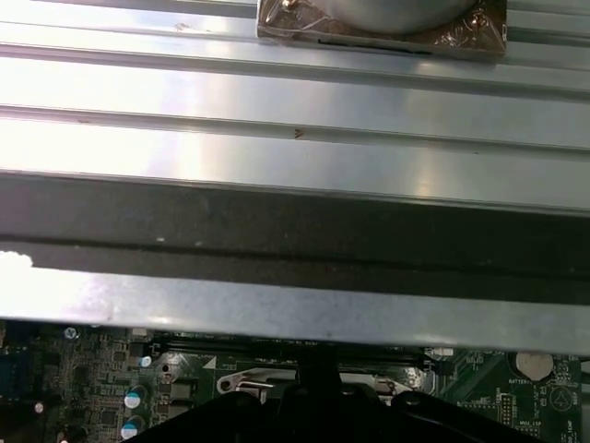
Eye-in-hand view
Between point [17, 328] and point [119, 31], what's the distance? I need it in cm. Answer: 18.3
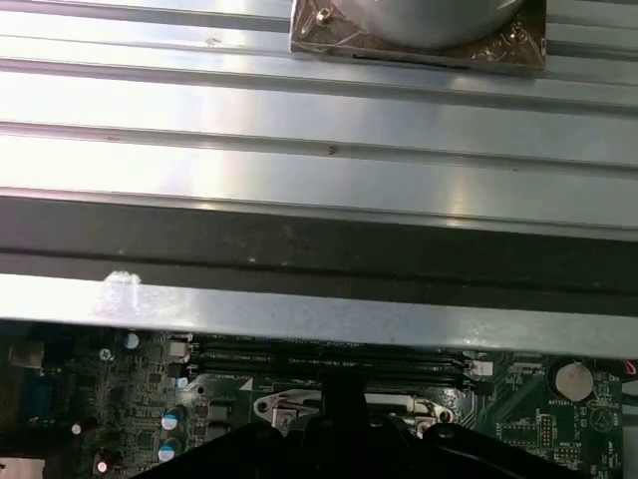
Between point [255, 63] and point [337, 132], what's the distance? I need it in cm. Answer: 6.7
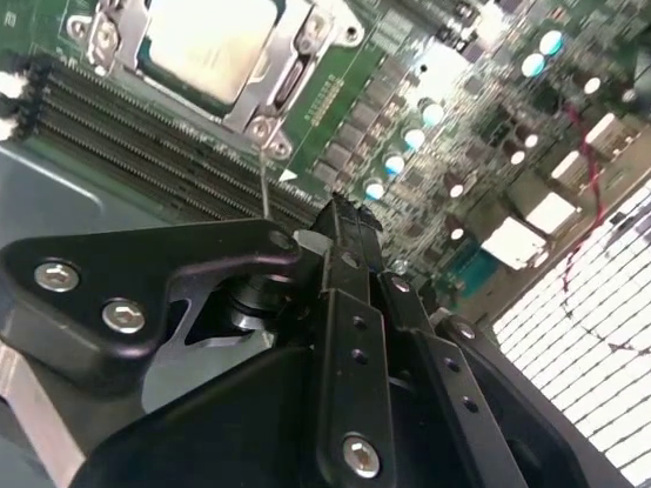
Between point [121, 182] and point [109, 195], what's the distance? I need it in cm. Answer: 0.9
